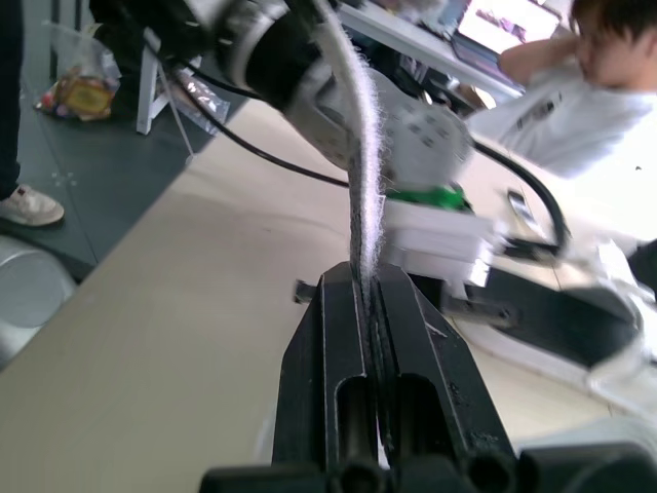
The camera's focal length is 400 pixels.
depth reading for point (313,85): 0.221 m.
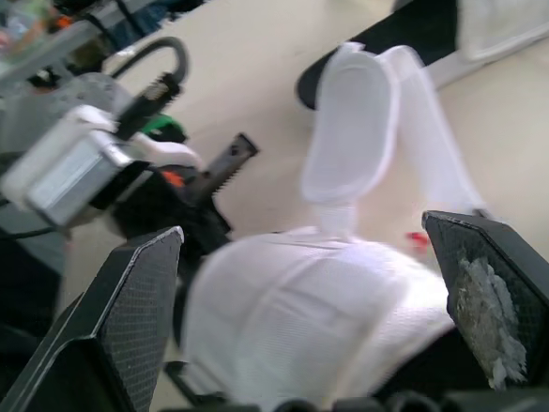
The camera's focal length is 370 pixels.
depth reading for point (520,353): 0.063 m.
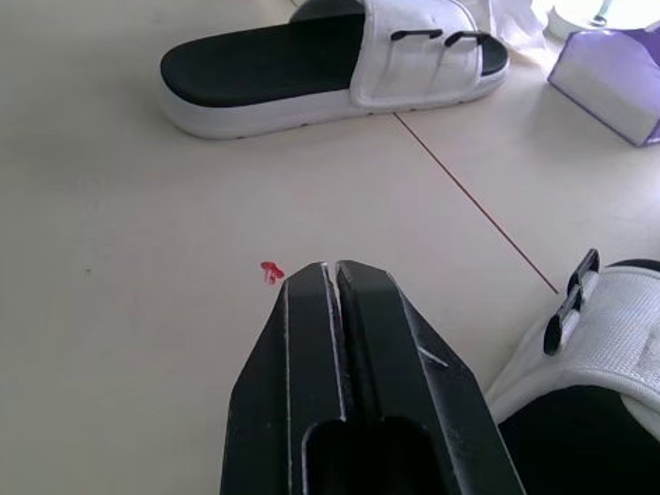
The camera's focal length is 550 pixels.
depth reading for point (656,174): 0.404 m.
